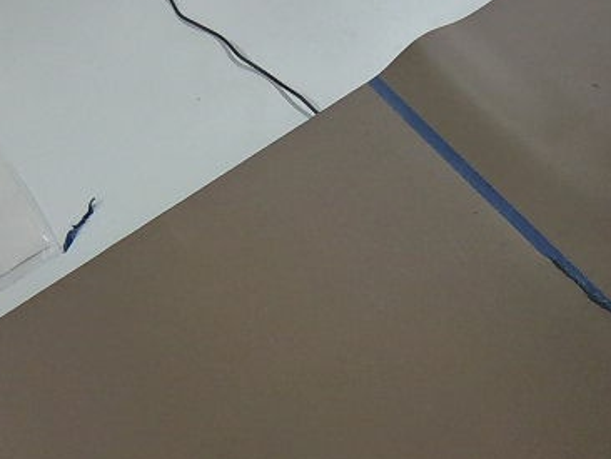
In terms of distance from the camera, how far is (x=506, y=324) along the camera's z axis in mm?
489

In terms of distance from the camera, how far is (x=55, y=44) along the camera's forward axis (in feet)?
2.727

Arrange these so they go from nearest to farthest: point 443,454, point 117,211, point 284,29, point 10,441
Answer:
point 443,454, point 10,441, point 117,211, point 284,29

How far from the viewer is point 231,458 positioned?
0.478 metres

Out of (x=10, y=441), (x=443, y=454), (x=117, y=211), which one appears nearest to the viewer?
(x=443, y=454)

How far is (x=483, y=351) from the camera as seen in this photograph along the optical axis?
48.3cm

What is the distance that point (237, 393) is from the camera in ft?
1.633

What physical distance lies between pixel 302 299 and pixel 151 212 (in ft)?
0.778

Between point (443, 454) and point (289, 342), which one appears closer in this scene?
point (443, 454)

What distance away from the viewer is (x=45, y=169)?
2.460ft

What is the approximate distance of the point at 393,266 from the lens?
523 millimetres

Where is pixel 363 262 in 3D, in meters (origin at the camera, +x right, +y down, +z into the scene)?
(0.039, 0.023, 0.529)

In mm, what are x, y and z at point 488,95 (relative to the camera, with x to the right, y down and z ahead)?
(137, -100, 578)

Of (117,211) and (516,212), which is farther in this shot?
(117,211)

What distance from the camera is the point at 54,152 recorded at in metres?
0.759

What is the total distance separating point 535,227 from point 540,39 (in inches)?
6.67

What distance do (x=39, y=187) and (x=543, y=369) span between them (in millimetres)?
494

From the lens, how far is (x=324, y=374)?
494 millimetres

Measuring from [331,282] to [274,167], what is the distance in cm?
10.6

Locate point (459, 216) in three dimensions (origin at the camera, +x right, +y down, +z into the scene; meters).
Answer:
(0.107, -0.009, 0.533)

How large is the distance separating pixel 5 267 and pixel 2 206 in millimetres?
68

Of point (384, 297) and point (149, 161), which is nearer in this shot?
point (384, 297)

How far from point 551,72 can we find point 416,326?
0.753 ft
